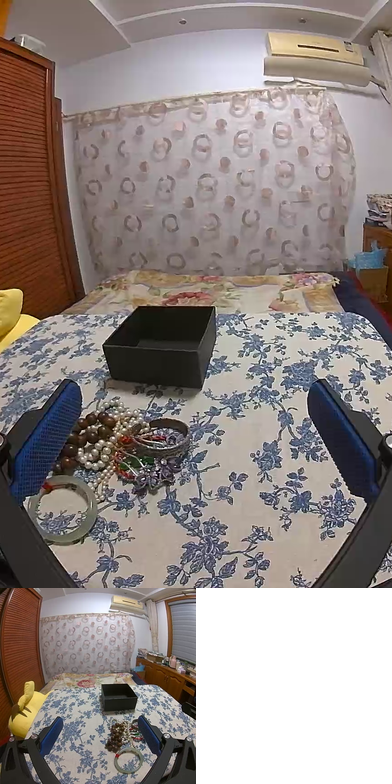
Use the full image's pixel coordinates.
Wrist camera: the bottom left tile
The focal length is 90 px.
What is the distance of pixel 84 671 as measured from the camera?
2.26 metres

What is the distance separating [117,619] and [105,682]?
1685mm

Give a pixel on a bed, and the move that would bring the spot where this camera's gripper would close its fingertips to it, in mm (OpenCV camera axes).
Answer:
(91, 681), offset (-95, -115, 1223)

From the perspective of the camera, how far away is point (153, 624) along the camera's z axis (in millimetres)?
1605

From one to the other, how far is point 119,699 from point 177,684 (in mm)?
1365

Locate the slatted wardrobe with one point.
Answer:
(14, 648)

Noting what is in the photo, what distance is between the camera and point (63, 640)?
1.87 metres

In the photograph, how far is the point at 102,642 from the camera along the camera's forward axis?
79.36 inches

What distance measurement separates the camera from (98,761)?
16.8cm

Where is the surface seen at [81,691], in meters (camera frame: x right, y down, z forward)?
(-0.087, 0.029, 0.486)

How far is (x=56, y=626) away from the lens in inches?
66.36

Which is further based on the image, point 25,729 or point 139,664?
point 139,664

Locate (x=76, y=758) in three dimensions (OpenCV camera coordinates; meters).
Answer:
(-0.054, 0.177, 0.174)

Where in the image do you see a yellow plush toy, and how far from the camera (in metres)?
[25, 711], 0.432 metres

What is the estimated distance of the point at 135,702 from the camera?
0.33 metres

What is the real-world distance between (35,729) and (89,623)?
2223 mm

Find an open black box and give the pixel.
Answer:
(118, 697)

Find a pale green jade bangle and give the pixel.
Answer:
(128, 760)

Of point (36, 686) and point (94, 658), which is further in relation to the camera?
point (94, 658)

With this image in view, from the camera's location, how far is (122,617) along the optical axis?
1.78 metres

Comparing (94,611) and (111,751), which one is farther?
(94,611)

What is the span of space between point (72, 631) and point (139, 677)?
1735mm
